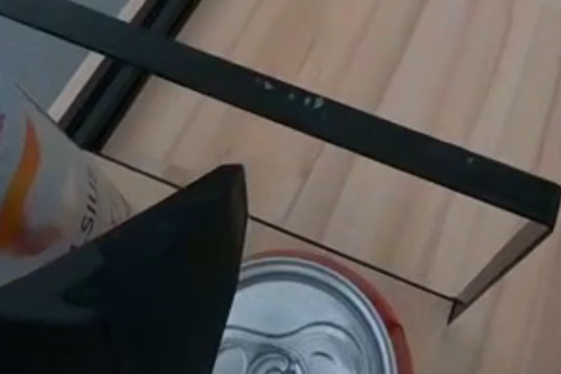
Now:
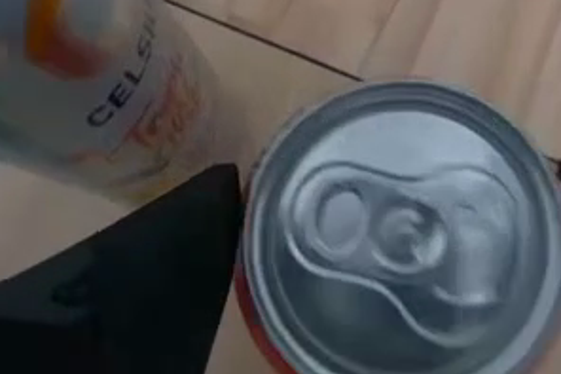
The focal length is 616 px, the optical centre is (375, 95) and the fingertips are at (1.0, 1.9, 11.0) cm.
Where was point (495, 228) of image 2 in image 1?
[344, 371]
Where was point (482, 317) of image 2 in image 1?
out of view
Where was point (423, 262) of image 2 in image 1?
out of view
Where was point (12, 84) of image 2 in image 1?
out of view
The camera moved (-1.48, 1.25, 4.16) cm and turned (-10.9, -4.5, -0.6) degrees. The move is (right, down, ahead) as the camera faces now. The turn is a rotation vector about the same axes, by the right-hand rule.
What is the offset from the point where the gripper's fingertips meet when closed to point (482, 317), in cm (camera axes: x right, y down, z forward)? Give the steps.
Same point in image 1: out of view, so can't triangulate
Depth ~ 10.0 cm
Right of the camera = (x - centre x) * depth / focal length = (482 - 375) * 10.0 / 616 = 1.7 cm
Down from the camera = (y - centre y) * depth / focal length = (317 - 95) * 10.0 / 616 = 3.6 cm
Offset = (right, down, depth) - fingertips = (1.7, 3.6, 10.0) - (1.0, 1.9, 11.0) = (0.7, 1.7, -1.0) cm
Would the fingertips close on that exact spot? maybe
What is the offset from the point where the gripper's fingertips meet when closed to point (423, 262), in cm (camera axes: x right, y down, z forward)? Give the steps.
Same point in image 1: out of view, so can't triangulate
Depth ~ 10.3 cm
Right of the camera = (x - centre x) * depth / focal length = (423 - 375) * 10.3 / 616 = 0.8 cm
Down from the camera = (y - centre y) * depth / focal length = (262 - 95) * 10.3 / 616 = 2.8 cm
Offset = (right, down, depth) - fingertips = (0.8, 2.8, 10.3) - (1.0, 1.9, 11.0) = (-0.2, 0.9, -0.7) cm
Would the fingertips close on that exact spot? yes
